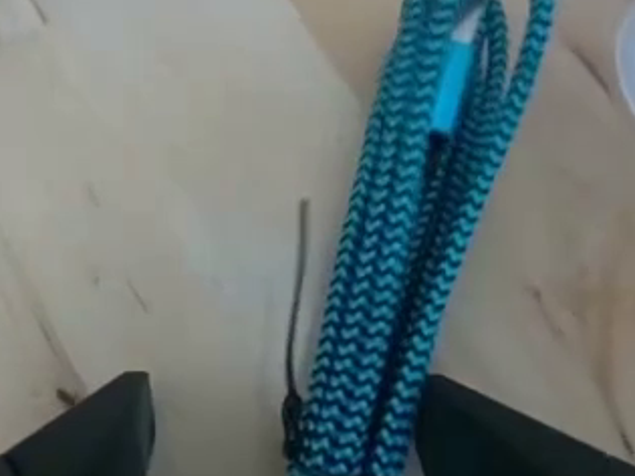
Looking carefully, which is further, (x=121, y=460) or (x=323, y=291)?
(x=323, y=291)

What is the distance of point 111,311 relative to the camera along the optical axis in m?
0.11

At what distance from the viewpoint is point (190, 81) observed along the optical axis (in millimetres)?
122

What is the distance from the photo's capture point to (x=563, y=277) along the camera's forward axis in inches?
4.63

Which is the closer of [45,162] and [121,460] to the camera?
[121,460]

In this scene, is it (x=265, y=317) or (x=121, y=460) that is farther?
(x=265, y=317)

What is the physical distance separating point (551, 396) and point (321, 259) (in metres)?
0.04

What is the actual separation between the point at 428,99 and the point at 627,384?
5.6cm

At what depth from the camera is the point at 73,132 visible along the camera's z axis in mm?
116

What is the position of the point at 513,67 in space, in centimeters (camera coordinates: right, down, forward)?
(3.3, -2.9, 12.4)

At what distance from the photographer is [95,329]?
4.16 inches

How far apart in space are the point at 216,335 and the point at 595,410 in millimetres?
62

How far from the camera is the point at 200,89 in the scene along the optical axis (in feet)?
0.40

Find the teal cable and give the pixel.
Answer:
[394,305]

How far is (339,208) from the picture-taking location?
11.8 cm

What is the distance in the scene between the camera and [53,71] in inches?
4.66

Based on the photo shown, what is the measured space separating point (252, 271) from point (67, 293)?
32mm

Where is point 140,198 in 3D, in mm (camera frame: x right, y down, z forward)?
(-31, -7, 113)
